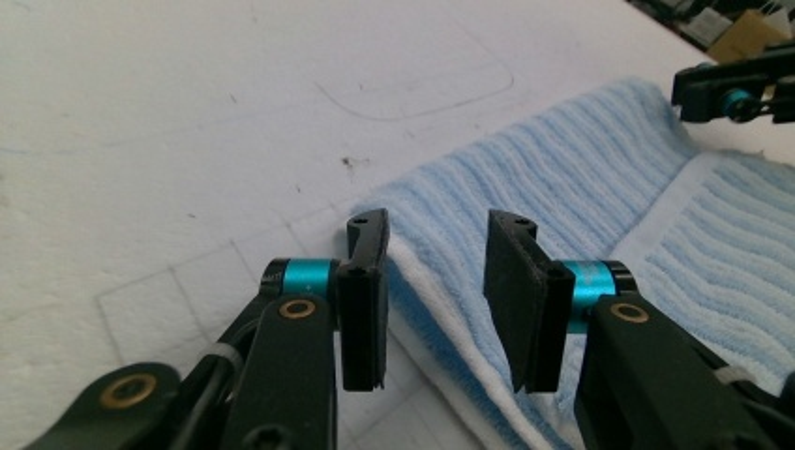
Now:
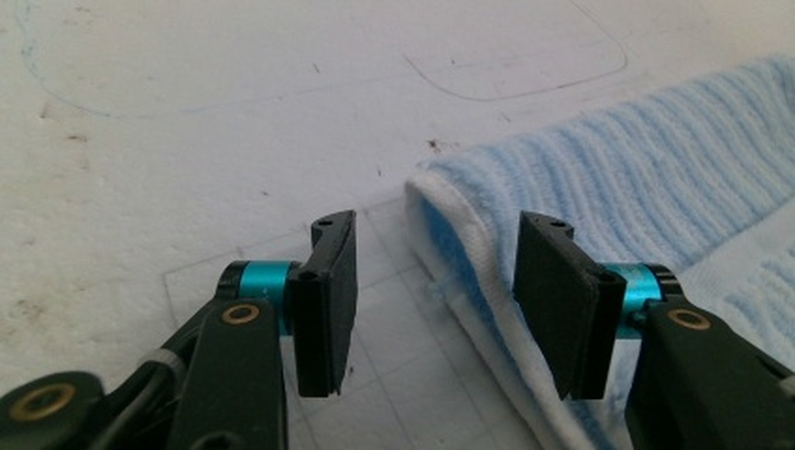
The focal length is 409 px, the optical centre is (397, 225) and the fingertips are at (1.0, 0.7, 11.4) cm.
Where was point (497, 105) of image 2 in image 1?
[402, 124]
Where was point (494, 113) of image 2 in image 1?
[399, 131]
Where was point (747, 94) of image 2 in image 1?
[616, 114]
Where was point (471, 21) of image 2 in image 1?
[375, 50]
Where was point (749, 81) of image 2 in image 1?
[615, 102]
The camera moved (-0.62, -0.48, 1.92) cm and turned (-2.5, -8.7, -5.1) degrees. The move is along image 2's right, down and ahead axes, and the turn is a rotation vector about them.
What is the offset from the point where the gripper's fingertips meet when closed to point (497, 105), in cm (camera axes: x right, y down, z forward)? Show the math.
Match in image 1: (402, 124)
Lens distortion: small
Without the rotation = (402, 124) rotated by (2.5, 8.7, 5.1) degrees = (475, 107)
Disparity in x = 475 - 497 = -22 px
Pixels from centre = 475 - 397 = 78 px
Depth = (focal length * move right - pixels from centre * move ahead) / disparity = (409 * (-0.62) - 78 * 1.92) / (-22) = (-253.58 - 149.76) / (-22) = -403.34 / (-22) = 18.3 cm
Right of the camera = (x - centre x) * depth / focal length = (497 - 397) * 18.3 / 409 = 4.5 cm
Down from the camera = (y - centre y) * depth / focal length = (105 - 225) * 18.3 / 409 = -5.4 cm
Offset = (right, down, depth) - fingertips = (4.5, -5.4, 18.3) - (1.0, 0.7, 11.4) = (3.5, -6.1, 6.9) cm
Is that point where the fingertips would close? no
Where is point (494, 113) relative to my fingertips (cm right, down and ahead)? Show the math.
Match in image 1: (399, 131)
Lens distortion: small
Without the rotation = (399, 131) rotated by (2.5, 8.7, 5.1) degrees = (471, 114)
Disparity in x = 471 - 494 = -23 px
Pixels from centre = 471 - 397 = 74 px
Depth = (focal length * move right - pixels from centre * move ahead) / disparity = (409 * (-0.62) - 74 * 1.92) / (-23) = (-253.58 - 142.08) / (-23) = -395.66 / (-23) = 17.2 cm
Right of the camera = (x - centre x) * depth / focal length = (494 - 397) * 17.2 / 409 = 4.1 cm
Down from the camera = (y - centre y) * depth / focal length = (113 - 225) * 17.2 / 409 = -4.7 cm
Offset = (right, down, depth) - fingertips = (4.1, -4.7, 17.2) - (1.0, 0.7, 11.4) = (3.1, -5.4, 5.8) cm
Is that point where the fingertips would close? no
